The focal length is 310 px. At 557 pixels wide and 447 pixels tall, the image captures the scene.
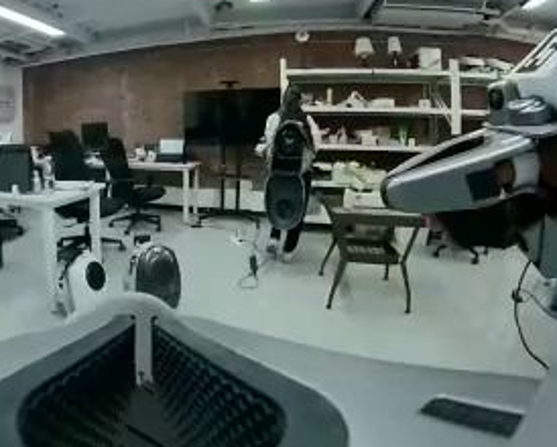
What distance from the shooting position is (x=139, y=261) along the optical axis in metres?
1.696

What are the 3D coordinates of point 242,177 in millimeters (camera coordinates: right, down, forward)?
(-440, -583, 3979)

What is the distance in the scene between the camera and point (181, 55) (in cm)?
374.4

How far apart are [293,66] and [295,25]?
0.544 meters

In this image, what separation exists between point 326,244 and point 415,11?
2.891 metres

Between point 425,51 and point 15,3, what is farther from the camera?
point 425,51

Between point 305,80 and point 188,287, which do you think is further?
point 305,80

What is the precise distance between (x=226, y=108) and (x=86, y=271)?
2756mm

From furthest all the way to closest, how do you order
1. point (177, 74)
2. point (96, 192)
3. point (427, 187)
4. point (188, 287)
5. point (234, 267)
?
point (177, 74)
point (234, 267)
point (188, 287)
point (96, 192)
point (427, 187)

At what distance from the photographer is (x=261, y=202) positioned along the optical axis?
413.6 centimetres

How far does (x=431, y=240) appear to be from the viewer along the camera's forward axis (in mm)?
3525

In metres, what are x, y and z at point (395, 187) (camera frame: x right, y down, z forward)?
(0.081, -0.023, 0.224)

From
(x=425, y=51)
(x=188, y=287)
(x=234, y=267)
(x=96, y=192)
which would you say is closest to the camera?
(x=96, y=192)

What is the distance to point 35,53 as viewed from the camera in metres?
3.514

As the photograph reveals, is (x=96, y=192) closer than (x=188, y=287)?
Yes

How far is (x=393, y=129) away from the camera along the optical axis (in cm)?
389.0

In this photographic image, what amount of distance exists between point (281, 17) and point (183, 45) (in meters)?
1.412

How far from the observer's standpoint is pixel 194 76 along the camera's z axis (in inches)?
150.77

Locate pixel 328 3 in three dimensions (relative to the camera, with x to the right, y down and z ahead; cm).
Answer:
(83.1, -270.1, 347.0)

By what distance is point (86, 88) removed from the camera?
149.98 inches

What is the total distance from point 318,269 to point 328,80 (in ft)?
7.292

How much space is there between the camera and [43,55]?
11.587 ft

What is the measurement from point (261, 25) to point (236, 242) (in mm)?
2841
